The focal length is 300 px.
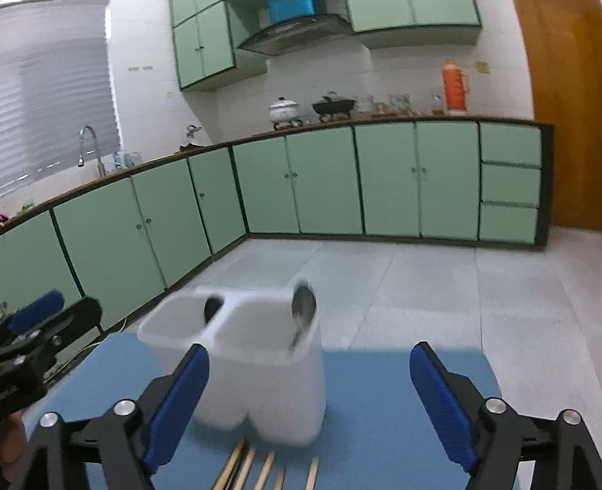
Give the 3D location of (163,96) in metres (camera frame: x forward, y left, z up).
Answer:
(2.047, 1.138, 1.238)

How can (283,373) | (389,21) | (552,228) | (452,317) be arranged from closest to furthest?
(283,373) → (452,317) → (389,21) → (552,228)

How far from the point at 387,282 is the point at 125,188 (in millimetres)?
1431

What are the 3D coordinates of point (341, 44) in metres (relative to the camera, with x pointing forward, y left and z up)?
(1.903, -0.300, 1.556)

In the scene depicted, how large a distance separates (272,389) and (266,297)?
7.8 cm

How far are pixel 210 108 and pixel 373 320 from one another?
95.39 inches

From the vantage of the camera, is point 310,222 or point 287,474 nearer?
point 287,474

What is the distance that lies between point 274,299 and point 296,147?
1755 millimetres

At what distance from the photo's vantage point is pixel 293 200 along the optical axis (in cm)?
203.6

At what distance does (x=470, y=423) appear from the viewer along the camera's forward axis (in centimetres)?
6.0

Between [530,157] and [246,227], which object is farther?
[246,227]

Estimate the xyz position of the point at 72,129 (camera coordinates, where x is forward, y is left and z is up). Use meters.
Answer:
(1.411, 1.497, 0.789)

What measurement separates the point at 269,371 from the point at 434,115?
5.394 ft

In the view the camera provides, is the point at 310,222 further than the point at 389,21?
Yes

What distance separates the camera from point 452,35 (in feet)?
4.425

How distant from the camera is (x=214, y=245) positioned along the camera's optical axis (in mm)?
1994

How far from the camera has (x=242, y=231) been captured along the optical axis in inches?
89.55

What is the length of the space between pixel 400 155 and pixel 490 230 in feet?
2.272

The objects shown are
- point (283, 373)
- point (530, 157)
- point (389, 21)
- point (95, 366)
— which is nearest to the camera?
point (283, 373)

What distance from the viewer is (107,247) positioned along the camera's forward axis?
126.7cm

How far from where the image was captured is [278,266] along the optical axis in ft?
5.855

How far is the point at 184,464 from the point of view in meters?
0.207

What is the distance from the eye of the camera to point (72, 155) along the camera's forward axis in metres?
1.442
